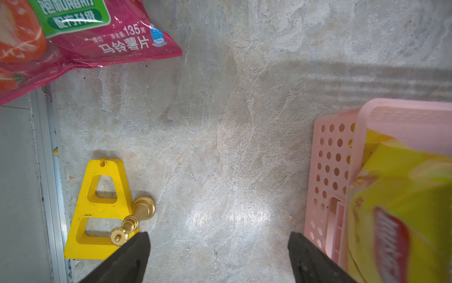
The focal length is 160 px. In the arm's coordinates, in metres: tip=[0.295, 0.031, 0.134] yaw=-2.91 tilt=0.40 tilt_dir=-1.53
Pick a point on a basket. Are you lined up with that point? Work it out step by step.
Basket: at (328, 159)
Where the gripper would land: (212, 179)
Error right in the image ≈ 0.135 m
Error up in the image ≈ 0.031 m
Image right, in the arm's axes = (cos(yaw), sin(yaw)) = (cos(-2.91), sin(-2.91)) = (-0.973, -0.230)
Image up, in the arm's axes = (-sin(yaw), cos(yaw)) = (0.230, -0.973)
Move = error right × image right + error up × image up = 0.135 × (-0.973, -0.230) + 0.031 × (0.230, -0.973) = (-0.124, -0.061) m
New position = tip + move = (0.295, 0.031) + (-0.124, -0.061) = (0.171, -0.030) m
Length of the move = √((-0.124)² + (-0.061)²) = 0.138 m
Lined up (within 0.02 m)? 0.138 ≥ 0.02, so no
